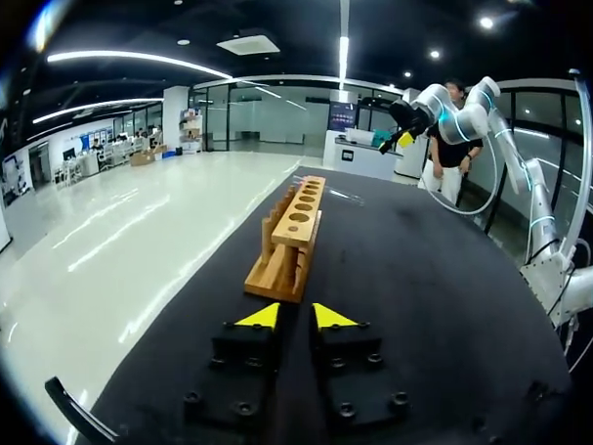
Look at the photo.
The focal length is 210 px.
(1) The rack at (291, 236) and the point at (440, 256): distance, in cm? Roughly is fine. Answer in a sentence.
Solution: Between the rack at (291, 236) and the point at (440, 256), the distance is 31 centimeters.
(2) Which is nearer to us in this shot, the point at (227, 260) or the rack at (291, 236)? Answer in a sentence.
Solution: In this photo, of the point at (227, 260) and the rack at (291, 236), the one closer to the camera is the rack at (291, 236).
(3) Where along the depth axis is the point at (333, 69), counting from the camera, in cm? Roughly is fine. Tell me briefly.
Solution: The point at (333, 69) is at a depth of 412 centimeters.
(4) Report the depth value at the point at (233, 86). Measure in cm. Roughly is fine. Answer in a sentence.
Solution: The point at (233, 86) lies at roughly 515 centimeters from the camera.
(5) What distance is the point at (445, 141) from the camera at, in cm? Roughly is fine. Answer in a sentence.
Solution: The camera is separated from the point at (445, 141) by 51 centimeters.
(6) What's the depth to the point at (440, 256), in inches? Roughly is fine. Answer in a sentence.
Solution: The estimated depth of the point at (440, 256) from the camera is 13 inches.
